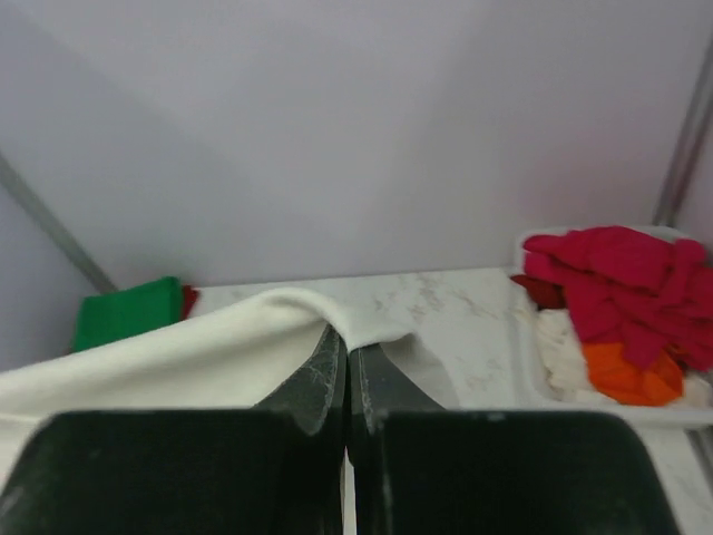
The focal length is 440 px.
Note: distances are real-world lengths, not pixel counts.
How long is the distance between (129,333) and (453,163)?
28.05 inches

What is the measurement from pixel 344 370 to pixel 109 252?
3.492 ft

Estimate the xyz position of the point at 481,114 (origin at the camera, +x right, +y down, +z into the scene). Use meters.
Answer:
(0.191, -0.231, 0.650)

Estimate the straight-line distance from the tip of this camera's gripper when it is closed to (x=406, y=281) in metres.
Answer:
0.754

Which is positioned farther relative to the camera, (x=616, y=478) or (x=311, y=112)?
(x=311, y=112)

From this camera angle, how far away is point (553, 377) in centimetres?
60.8

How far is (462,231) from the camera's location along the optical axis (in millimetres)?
817

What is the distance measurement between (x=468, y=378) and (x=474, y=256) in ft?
0.837

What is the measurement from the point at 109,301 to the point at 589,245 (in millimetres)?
927

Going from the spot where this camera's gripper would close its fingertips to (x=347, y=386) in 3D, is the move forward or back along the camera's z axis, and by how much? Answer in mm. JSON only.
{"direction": "back", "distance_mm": 55}

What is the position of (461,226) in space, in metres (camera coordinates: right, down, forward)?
(0.199, -0.077, 0.808)

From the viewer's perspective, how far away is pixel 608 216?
29.44 inches

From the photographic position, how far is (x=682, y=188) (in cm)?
66.9

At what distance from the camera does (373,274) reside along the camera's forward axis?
0.930m

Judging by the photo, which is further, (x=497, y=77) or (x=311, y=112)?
(x=311, y=112)

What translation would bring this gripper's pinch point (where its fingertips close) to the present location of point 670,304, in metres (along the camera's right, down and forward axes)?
(0.400, 0.025, 0.395)

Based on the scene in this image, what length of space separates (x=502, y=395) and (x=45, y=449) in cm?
71.6

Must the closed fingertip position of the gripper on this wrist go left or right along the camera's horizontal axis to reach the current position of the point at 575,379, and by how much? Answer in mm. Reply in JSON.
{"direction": "right", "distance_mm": 307}

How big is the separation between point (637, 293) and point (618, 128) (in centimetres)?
25.0

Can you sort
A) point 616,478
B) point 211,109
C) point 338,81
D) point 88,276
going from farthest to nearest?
1. point 88,276
2. point 211,109
3. point 338,81
4. point 616,478

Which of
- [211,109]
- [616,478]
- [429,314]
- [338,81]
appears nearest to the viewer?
[616,478]

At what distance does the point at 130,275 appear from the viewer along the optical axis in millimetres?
1053

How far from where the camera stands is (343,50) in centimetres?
61.1

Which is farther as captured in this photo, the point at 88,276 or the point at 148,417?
the point at 88,276

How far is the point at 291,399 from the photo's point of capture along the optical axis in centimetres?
8.2

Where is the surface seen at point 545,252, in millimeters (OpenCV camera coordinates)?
(300, -25, 682)

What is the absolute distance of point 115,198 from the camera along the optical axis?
2.874 feet
